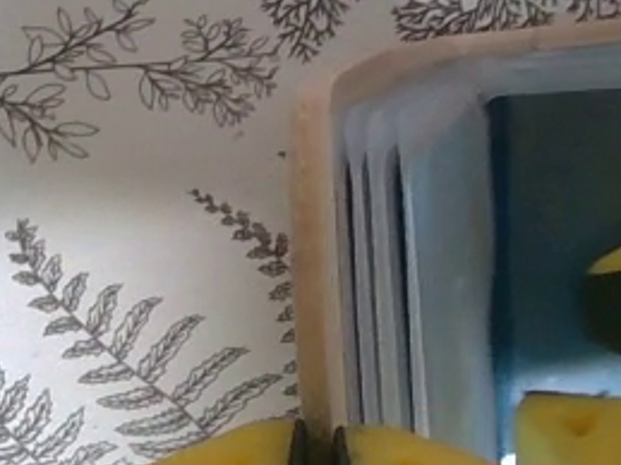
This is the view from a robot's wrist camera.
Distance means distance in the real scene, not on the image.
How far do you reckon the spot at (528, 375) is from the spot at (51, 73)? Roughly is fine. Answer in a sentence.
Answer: As the crow flies, the spot at (528, 375) to the spot at (51, 73) is 10 centimetres.
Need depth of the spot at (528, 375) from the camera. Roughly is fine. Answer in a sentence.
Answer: From the look of it, the spot at (528, 375) is 17 centimetres from the camera.
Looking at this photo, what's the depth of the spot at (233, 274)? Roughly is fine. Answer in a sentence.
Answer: The estimated depth of the spot at (233, 274) from the camera is 16 centimetres.
